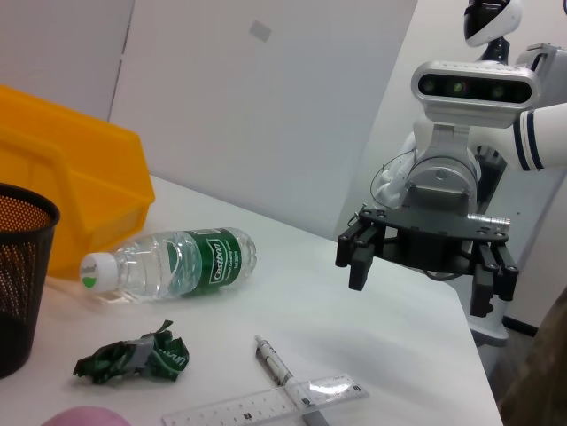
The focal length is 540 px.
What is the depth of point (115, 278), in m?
0.444
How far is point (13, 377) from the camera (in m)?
0.349
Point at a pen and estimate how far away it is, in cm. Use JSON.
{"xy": [273, 360], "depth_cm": 44.4}
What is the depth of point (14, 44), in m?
0.605
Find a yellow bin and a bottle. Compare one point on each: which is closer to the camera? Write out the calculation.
Yellow bin: pixel (61, 177), depth ≈ 43.4 cm
Bottle: pixel (174, 263), depth ≈ 47.9 cm
Depths: 43.4 < 47.9
Answer: yellow bin
